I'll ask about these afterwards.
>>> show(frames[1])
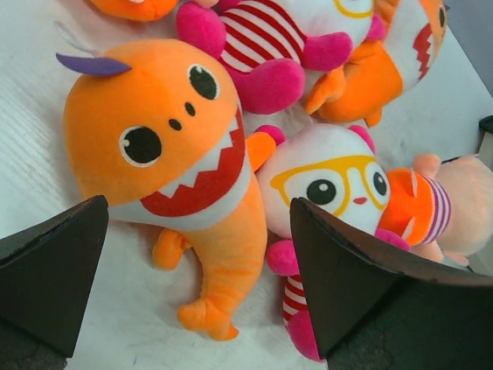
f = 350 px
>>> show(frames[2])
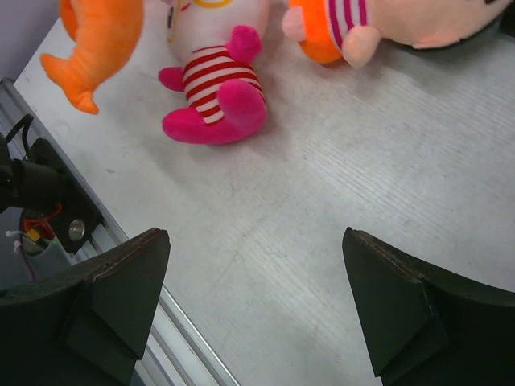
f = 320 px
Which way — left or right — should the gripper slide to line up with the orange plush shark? left
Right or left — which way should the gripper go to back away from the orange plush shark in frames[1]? left
